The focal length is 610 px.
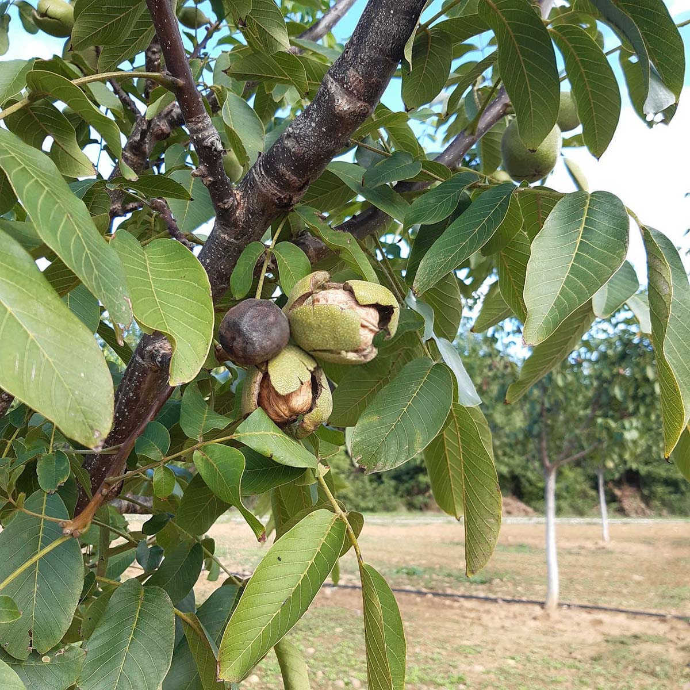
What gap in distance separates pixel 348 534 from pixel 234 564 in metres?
6.50

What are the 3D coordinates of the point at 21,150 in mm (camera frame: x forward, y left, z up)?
(516, 272, 164)

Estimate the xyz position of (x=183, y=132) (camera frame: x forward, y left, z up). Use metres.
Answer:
(1.55, 0.41, 0.54)

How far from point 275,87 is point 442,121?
0.36 meters

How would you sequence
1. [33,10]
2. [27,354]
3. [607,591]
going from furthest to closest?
[607,591]
[33,10]
[27,354]

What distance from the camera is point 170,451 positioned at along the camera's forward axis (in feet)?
3.31

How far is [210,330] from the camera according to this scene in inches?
21.5

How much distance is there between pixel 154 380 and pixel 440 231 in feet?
1.49

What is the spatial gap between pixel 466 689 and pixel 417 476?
1187cm

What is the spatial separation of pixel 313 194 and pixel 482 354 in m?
8.35

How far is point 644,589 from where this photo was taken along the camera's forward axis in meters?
6.81

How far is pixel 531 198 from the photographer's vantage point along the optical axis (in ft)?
2.86

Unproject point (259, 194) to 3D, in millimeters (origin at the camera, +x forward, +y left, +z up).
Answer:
(823, 115, 202)

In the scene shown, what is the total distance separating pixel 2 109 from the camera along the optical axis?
0.76 metres

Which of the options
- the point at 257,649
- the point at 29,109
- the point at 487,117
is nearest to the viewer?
the point at 257,649

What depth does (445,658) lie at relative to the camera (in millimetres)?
4727

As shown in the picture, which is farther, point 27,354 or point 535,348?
point 535,348

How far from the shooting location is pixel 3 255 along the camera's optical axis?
1.47ft

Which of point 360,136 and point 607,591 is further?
point 607,591

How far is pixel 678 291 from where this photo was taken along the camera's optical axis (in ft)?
2.31

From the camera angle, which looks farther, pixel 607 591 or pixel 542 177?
pixel 607 591

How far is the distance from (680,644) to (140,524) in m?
5.07

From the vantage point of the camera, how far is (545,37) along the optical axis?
2.48 feet
